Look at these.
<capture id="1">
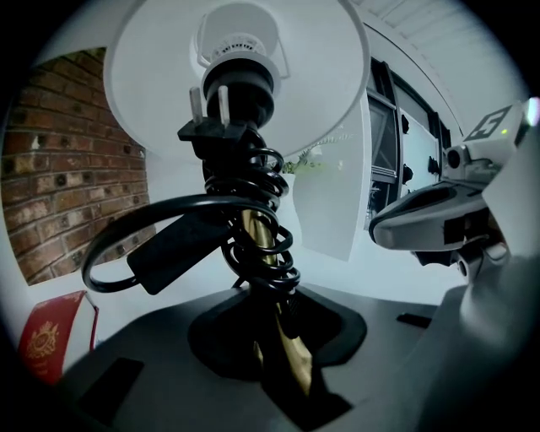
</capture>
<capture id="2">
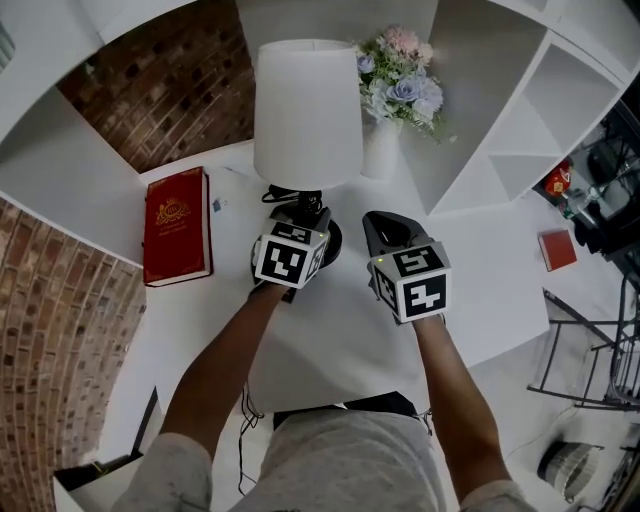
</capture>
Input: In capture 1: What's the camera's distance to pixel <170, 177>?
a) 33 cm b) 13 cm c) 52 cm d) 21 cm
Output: c)
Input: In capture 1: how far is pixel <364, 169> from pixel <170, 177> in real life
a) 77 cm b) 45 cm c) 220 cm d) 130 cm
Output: a)
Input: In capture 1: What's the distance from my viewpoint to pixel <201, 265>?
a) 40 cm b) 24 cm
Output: b)
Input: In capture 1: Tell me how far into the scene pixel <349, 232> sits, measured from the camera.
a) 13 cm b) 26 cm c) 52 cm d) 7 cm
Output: b)
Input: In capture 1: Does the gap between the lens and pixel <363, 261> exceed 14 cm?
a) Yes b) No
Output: a)
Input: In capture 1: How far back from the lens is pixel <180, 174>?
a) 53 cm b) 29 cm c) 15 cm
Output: a)
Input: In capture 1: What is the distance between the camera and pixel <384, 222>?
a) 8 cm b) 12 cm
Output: a)
